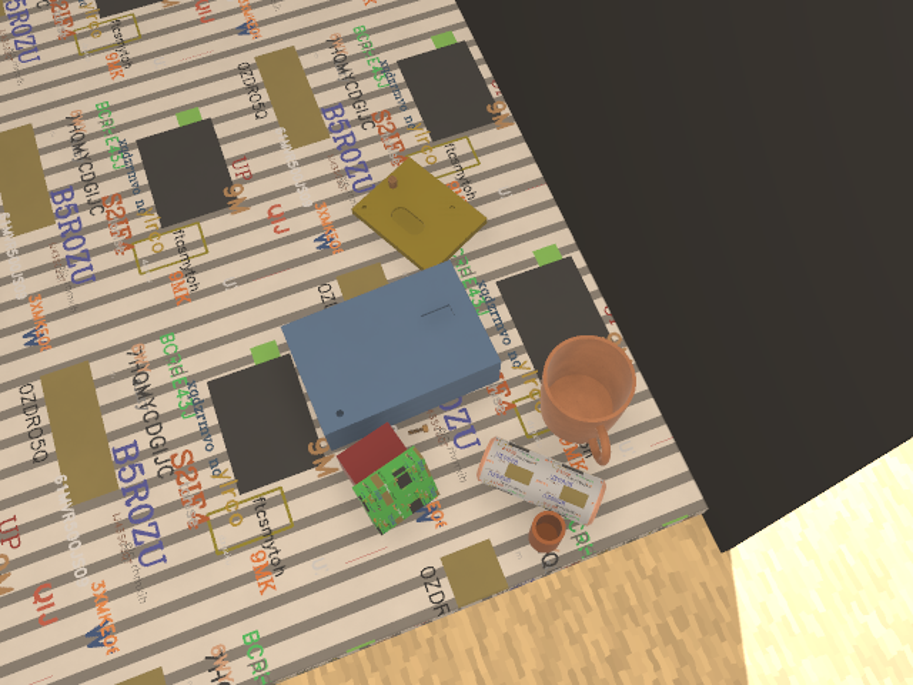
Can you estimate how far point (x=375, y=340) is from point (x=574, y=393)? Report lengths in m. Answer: ~0.238m
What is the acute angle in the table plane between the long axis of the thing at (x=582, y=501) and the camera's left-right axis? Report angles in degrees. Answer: ~23 deg
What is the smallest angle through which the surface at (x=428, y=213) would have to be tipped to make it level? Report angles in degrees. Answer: ~1 deg
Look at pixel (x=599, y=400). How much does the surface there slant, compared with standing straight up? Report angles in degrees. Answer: ~90 deg
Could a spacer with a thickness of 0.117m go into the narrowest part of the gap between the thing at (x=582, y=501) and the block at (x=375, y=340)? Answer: no
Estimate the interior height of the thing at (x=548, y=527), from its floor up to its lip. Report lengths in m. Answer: ~0.044m
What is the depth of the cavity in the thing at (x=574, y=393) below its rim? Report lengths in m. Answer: ~0.094m
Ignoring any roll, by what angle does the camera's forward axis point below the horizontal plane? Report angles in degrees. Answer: ~67 deg
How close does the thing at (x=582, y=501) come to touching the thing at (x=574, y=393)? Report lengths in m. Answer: ~0.013m
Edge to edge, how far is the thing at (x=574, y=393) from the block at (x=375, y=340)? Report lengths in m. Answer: ~0.049m
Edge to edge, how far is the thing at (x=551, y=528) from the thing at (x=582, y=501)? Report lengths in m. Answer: ~0.006m
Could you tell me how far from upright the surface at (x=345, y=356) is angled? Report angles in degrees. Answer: ~90 deg
